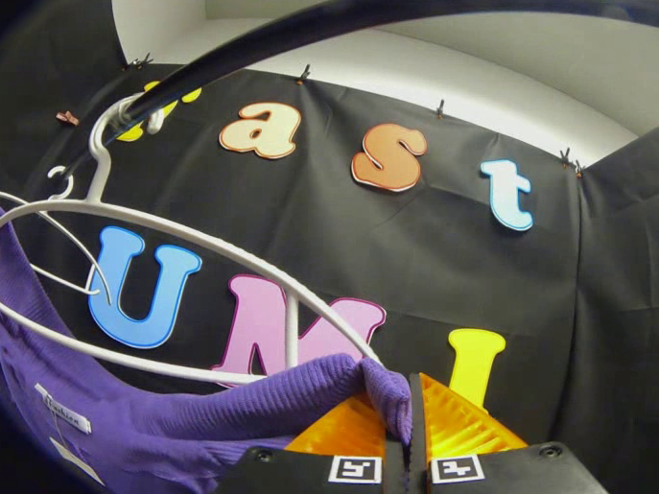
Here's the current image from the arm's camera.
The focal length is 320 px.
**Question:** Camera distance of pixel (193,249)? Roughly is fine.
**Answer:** Approximately 0.67 m.

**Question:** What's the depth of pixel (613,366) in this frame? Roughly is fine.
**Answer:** Approximately 0.51 m.

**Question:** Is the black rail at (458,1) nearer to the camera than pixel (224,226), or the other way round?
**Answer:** The black rail at (458,1).

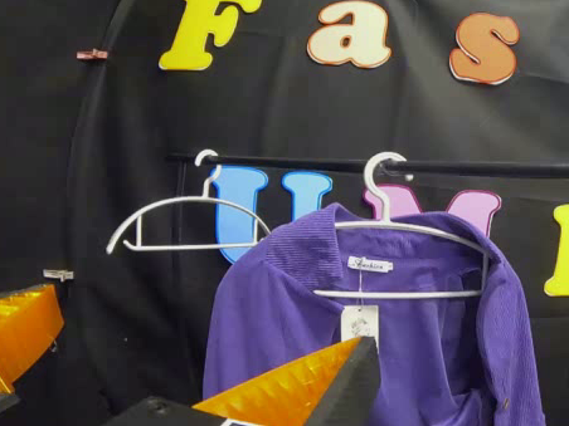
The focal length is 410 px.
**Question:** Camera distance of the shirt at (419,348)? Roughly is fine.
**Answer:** Approximately 0.48 m.

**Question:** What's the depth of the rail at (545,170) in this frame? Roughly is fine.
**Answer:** Approximately 0.33 m.

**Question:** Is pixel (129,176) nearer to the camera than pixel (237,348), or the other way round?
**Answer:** Pixel (237,348).

